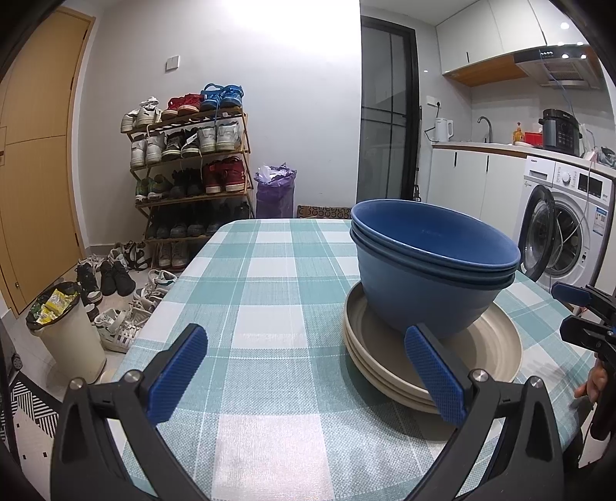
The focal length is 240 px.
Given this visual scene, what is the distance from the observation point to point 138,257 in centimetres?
120.4

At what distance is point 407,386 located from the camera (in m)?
0.129

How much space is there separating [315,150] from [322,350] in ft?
4.203

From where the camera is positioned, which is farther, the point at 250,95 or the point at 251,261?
the point at 250,95

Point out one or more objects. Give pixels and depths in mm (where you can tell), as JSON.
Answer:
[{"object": "bin", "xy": [69, 331]}, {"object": "shoe rack", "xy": [189, 165], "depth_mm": 1146}, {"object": "checked tablecloth", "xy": [269, 292], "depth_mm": 314}, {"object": "washing machine", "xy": [566, 227]}, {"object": "purple bag", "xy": [275, 192], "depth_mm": 1044}]

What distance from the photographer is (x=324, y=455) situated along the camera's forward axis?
11.8cm

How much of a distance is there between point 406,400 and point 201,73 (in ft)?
5.428

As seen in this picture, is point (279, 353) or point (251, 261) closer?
point (279, 353)

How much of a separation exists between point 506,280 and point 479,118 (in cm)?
249.6

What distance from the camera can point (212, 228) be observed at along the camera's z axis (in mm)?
1160

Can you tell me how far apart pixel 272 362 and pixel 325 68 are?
1.490 m

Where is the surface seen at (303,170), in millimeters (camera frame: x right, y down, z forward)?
(-20, -502, 1329)

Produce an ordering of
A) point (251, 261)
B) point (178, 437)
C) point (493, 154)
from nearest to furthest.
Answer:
point (178, 437), point (251, 261), point (493, 154)

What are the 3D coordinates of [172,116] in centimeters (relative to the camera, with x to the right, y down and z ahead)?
(-65.5, -68.1, 87.2)

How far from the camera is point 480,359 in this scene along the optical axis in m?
0.168

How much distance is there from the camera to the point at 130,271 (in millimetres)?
1199

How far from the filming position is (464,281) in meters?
0.126

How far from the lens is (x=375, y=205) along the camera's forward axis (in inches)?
9.94
